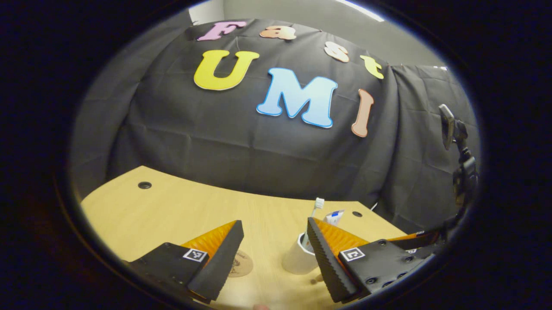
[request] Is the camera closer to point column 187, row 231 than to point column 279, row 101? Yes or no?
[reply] yes
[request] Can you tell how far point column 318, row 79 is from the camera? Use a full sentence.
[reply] The photo places point column 318, row 79 at a depth of 0.642m.
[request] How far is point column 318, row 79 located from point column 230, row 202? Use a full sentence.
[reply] The actual distance between point column 318, row 79 and point column 230, row 202 is close to 0.816m.
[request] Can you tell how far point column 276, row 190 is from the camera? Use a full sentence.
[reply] The estimated depth of point column 276, row 190 from the camera is 0.718m.
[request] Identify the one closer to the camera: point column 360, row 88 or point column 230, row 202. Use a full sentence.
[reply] Between point column 360, row 88 and point column 230, row 202, the one that comes first in depth is point column 230, row 202.
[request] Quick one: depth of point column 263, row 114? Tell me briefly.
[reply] The scene depth at point column 263, row 114 is 0.642m.
